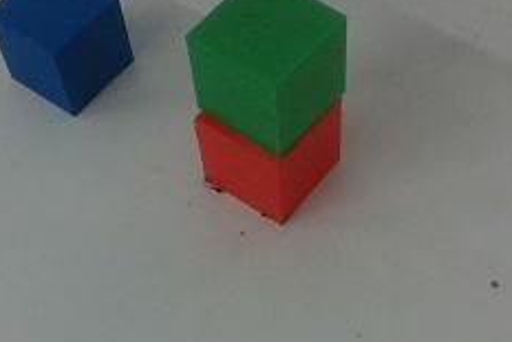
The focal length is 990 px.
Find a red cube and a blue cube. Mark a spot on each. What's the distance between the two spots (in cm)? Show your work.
Red cube: pixel (265, 182), depth ≈ 46.4 cm
Blue cube: pixel (56, 20), depth ≈ 50.5 cm
Difference in the image plane ≈ 13.3 cm
Depth difference = 50.5 - 46.4 = 4.1 cm
Total distance = √(difference in the image plane² + depth difference²) = √(13.3² + 4.1²) = 13.9 cm
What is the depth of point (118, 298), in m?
0.469
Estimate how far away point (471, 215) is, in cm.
48.0
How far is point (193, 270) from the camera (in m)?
0.474
